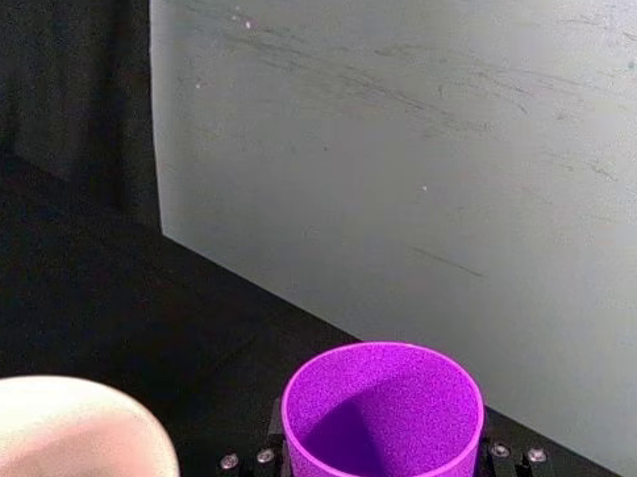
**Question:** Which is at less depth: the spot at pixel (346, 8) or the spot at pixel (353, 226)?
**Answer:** The spot at pixel (346, 8).

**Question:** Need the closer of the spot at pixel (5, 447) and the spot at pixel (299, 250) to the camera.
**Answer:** The spot at pixel (5, 447).

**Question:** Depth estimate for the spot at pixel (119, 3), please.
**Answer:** 73.0 cm.

